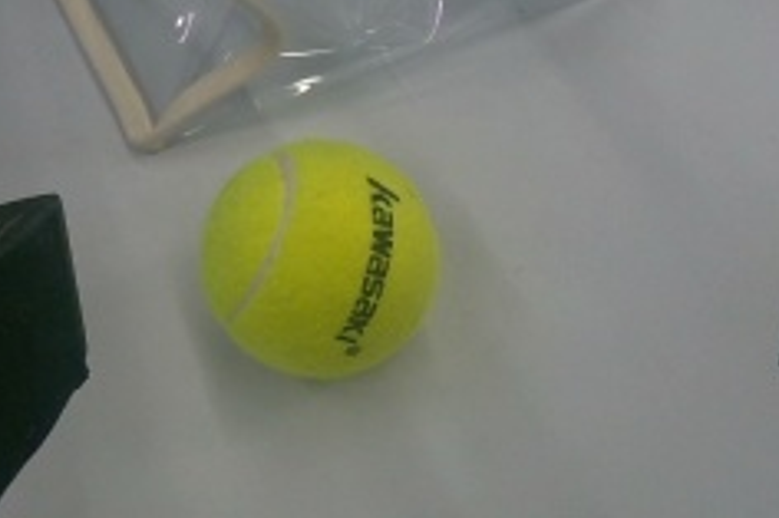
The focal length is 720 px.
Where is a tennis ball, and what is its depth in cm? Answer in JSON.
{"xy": [321, 259], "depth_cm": 17.4}
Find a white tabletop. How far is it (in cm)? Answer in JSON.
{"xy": [609, 493], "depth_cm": 19.9}
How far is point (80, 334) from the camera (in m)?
0.09
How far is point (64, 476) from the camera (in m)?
0.20
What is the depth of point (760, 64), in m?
0.29
